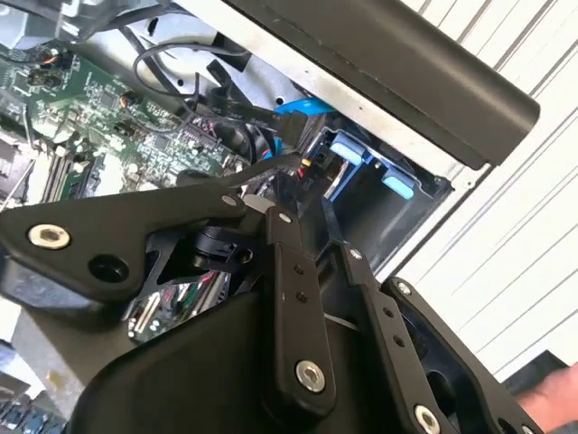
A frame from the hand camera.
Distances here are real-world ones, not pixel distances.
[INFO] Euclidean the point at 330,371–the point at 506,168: 32 centimetres
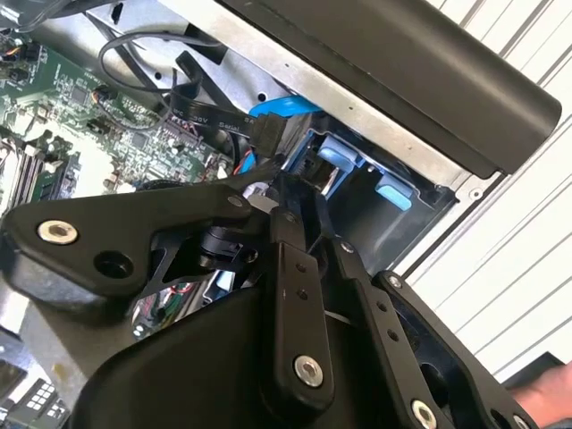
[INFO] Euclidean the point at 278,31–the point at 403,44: 4 centimetres
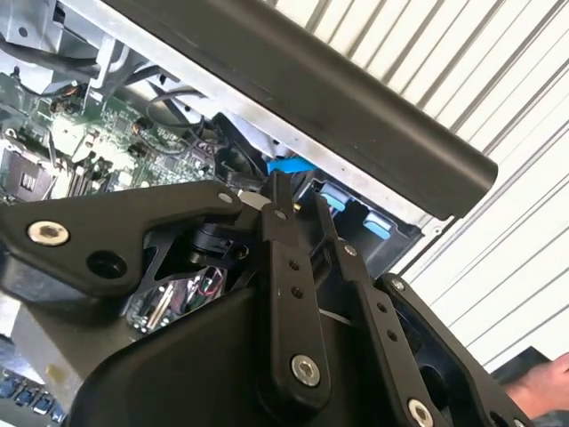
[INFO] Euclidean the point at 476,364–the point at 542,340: 58 centimetres
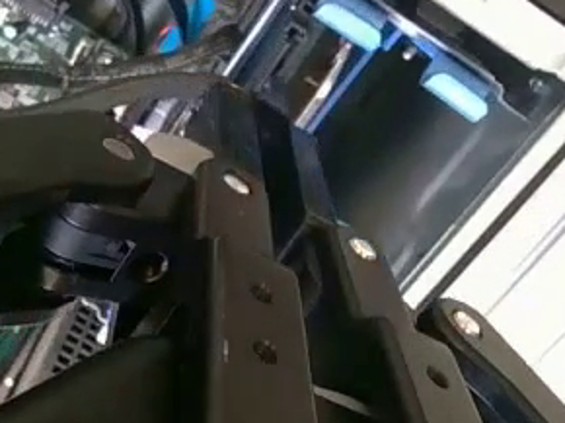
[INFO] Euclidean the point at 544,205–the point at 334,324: 28 centimetres
